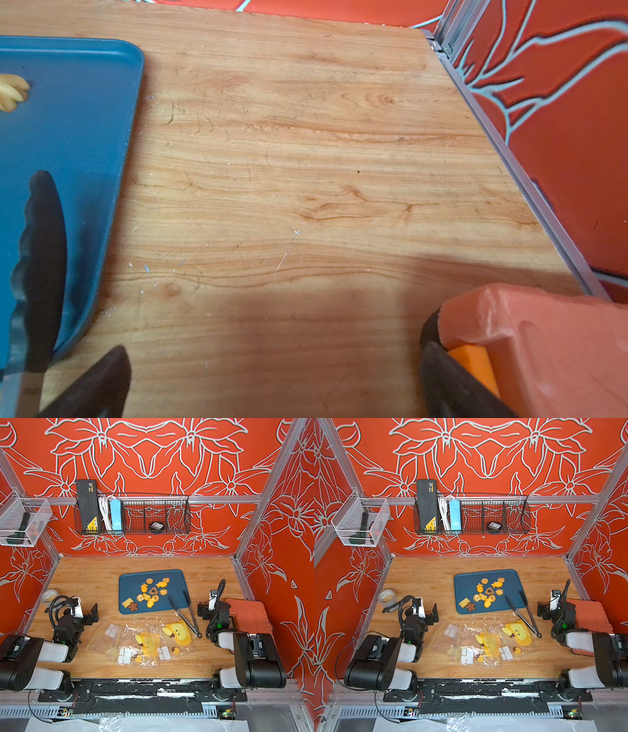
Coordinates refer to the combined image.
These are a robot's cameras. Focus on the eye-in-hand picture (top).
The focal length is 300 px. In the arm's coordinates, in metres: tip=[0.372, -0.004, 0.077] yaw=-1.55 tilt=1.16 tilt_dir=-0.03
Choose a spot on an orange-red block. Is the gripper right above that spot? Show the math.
Orange-red block: pixel (594, 369)
Where the gripper would land: (263, 392)
Gap right in the picture ~ 0.121 m
Gap up in the picture ~ 0.002 m
Picture right, in the arm's axes = (cos(yaw), sin(yaw)) = (cos(-1.55), sin(-1.55)) = (0.021, -1.000)
Picture up, in the arm's axes = (-sin(yaw), cos(yaw)) = (1.000, 0.021)
Move = gap right * picture right + gap up * picture up = 0.121 * (0.021, -1.000) + 0.002 * (1.000, 0.021) = (0.005, -0.121) m
Target = tip + move = (0.372, -0.004) + (0.005, -0.121) = (0.377, -0.125) m
Distance to move = sqrt(0.005**2 + (-0.121)**2) = 0.121 m
Lined up (within 0.02 m)? 0.121 >= 0.02, so no
